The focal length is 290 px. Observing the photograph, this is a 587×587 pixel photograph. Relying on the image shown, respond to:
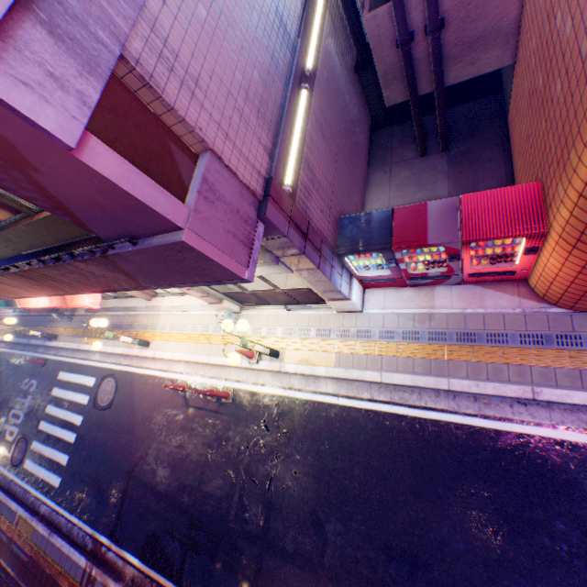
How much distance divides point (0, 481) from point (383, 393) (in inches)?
697

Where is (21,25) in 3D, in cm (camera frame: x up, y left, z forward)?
(173, 176, 190)

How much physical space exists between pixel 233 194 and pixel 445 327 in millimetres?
5361

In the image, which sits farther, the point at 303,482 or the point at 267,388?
the point at 267,388

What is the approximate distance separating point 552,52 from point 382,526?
27.3ft

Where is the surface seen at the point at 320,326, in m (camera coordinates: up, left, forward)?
(-0.91, -0.74, 7.98)

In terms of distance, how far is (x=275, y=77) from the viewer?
15.2 ft

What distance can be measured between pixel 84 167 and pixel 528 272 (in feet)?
23.2

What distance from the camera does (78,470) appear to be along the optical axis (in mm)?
10984

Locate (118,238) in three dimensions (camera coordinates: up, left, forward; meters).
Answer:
(0.66, 2.08, 3.50)

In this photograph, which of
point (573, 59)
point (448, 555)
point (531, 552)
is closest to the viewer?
point (573, 59)

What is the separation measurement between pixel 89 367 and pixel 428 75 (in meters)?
16.0

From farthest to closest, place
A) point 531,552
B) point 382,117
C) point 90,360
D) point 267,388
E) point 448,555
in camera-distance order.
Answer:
point 90,360
point 382,117
point 267,388
point 448,555
point 531,552

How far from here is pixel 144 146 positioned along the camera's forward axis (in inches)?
145

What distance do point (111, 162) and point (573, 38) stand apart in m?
4.86

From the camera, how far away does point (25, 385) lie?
50.1ft

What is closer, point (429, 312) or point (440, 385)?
point (440, 385)

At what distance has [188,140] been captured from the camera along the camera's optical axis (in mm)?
3297

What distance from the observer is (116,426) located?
10.9 metres

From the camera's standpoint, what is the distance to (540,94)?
14.5 feet

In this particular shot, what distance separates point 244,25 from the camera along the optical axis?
3.98m

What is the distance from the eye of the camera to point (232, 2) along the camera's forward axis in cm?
378

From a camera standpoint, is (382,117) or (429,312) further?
(382,117)
